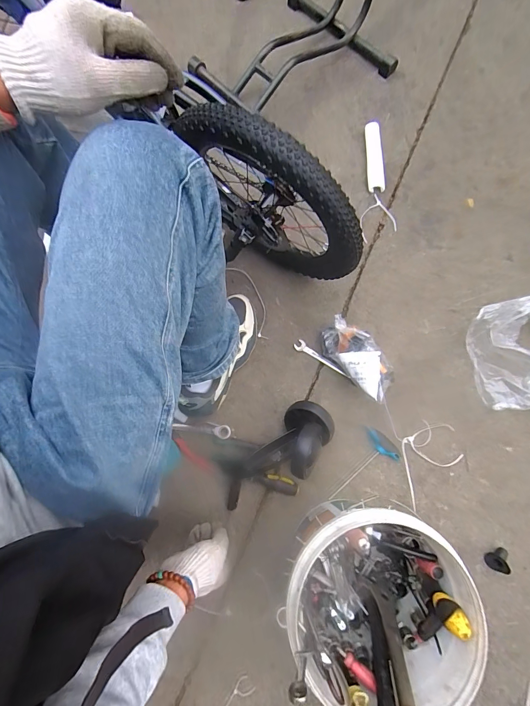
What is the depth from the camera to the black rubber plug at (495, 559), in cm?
71.2
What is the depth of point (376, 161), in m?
0.900
